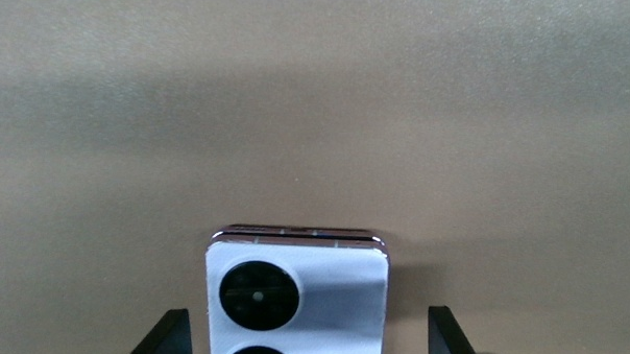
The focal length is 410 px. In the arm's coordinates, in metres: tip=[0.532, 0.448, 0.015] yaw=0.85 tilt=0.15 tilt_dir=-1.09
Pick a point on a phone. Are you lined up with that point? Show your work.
Phone: pixel (300, 322)
Where the gripper would land: (309, 314)
Offset right in the image ≈ -0.003 m
Offset up in the image ≈ 0.000 m
Image right, in the arm's axes = (cos(yaw), sin(yaw)) = (cos(0.85), sin(0.85)) = (0.660, 0.751)
Image up, in the arm's axes = (-sin(yaw), cos(yaw)) = (-0.751, 0.660)
Move = offset right · image right + offset up · image up = -0.003 · (0.660, 0.751) + 0.000 · (-0.751, 0.660) = (-0.002, -0.002) m
Goal = tip + move = (0.532, 0.448) + (-0.002, -0.002) = (0.530, 0.446) m
Distance to move = √((-0.002)² + (-0.002)²) = 0.003 m
Lined up (within 0.02 m)? 0.003 < 0.02, so yes
